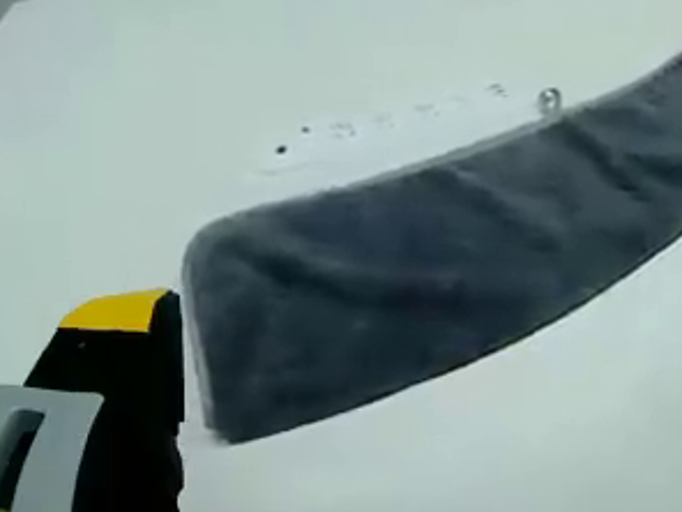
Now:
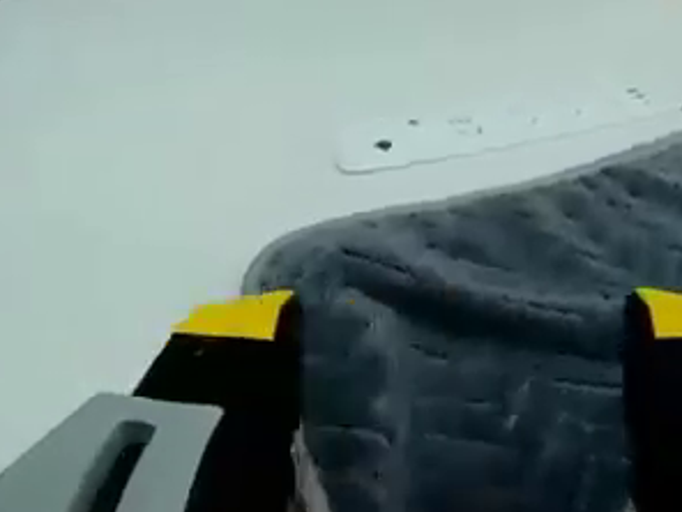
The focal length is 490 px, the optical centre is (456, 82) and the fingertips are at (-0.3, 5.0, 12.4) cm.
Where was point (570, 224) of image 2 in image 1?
[380, 215]
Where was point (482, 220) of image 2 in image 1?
[324, 211]
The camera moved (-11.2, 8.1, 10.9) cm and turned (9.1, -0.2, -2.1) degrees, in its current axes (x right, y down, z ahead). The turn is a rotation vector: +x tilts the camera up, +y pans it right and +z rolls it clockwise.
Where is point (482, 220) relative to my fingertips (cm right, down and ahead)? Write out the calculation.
In image 1: (324, 211)
Lens distortion: too large to triangulate
Depth ≈ 21.2 cm
Right of the camera = (x - centre x) * depth / focal length = (482 - 456) * 21.2 / 490 = 1.1 cm
Down from the camera = (y - centre y) * depth / focal length = (220 - 82) * 21.2 / 490 = 6.0 cm
Offset = (right, down, depth) - fingertips = (1.1, 6.0, 21.2) - (-0.3, 5.0, 12.4) = (1.4, 1.0, 8.8) cm
Is that point where the fingertips would close? no
